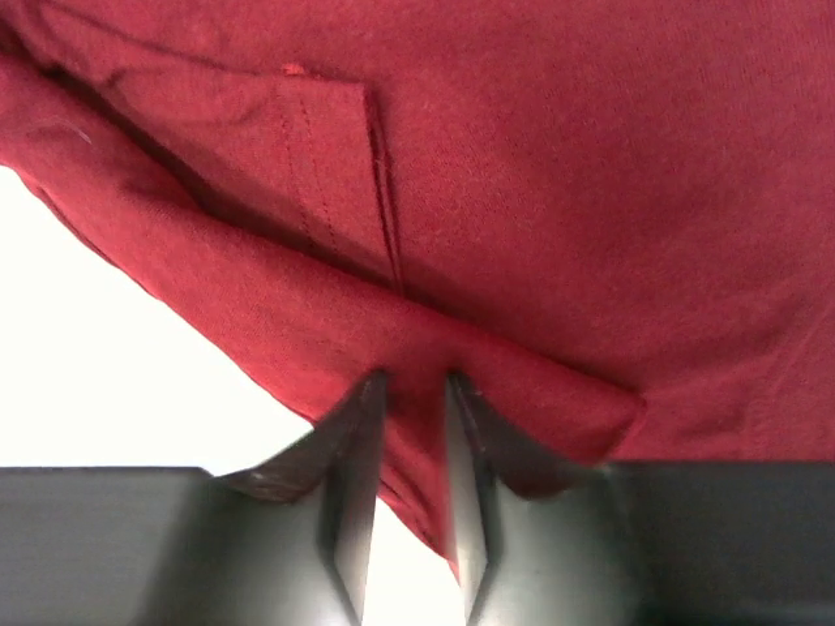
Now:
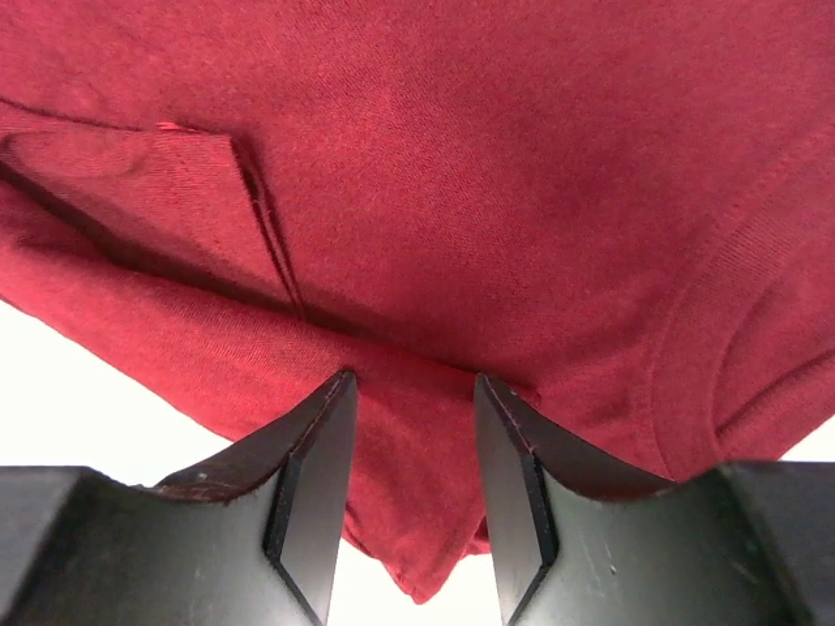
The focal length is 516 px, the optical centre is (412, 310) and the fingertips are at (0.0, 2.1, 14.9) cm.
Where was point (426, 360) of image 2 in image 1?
[530, 352]
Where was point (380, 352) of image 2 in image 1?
[487, 340]
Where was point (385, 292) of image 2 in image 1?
[496, 275]
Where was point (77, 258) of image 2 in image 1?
[182, 210]
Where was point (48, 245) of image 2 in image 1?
[154, 193]
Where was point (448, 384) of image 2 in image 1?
[550, 379]
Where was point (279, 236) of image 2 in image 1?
[393, 203]
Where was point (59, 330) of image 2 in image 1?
[147, 285]
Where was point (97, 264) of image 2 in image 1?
[202, 217]
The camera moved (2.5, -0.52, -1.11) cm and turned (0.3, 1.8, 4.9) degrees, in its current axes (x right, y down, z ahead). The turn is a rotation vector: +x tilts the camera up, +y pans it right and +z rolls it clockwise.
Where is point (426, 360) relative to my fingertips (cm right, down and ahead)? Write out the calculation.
In image 1: (530, 352)
Lens distortion: small
Corrected for the turn = (530, 352) rotated by (-0.3, -1.8, -4.9) degrees = (516, 345)
Disparity in x = 516 - 426 = 90 px
Pixels from centre = 516 - 412 = 104 px
Depth = (focal length · move right - pixels from centre · move ahead) / disparity = (516 · 2.5 - 104 · (-1.11)) / 90 = (1290 - (-115.44)) / 90 = 1405.44 / 90 = 15.6 cm
Right of the camera = (x - centre x) · depth / focal length = (426 - 412) · 15.6 / 516 = 0.4 cm
Down from the camera = (y - centre y) · depth / focal length = (360 - 310) · 15.6 / 516 = 1.5 cm
From the fingertips = (right, down, depth) - fingertips = (0.4, 1.5, 15.6) - (0.0, 2.1, 14.9) = (0.4, -0.6, 0.7) cm
Would the fingertips close on that exact spot? maybe
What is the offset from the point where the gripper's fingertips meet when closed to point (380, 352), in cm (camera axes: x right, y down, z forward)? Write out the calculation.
In image 1: (487, 340)
Lens distortion: small
Corrected for the turn = (487, 340) rotated by (-0.3, -1.8, -4.9) degrees = (473, 337)
Disparity in x = 473 - 380 = 93 px
Pixels from centre = 473 - 412 = 61 px
Depth = (focal length · move right - pixels from centre · move ahead) / disparity = (516 · 2.5 - 61 · (-1.11)) / 93 = (1290 - (-67.71)) / 93 = 1357.71 / 93 = 14.6 cm
Right of the camera = (x - centre x) · depth / focal length = (380 - 412) · 14.6 / 516 = -0.9 cm
Down from the camera = (y - centre y) · depth / focal length = (352 - 310) · 14.6 / 516 = 1.2 cm
From the fingertips = (right, down, depth) - fingertips = (-0.9, 1.2, 14.6) - (0.0, 2.1, 14.9) = (-0.9, -0.9, -0.3) cm
Would the fingertips close on that exact spot? yes
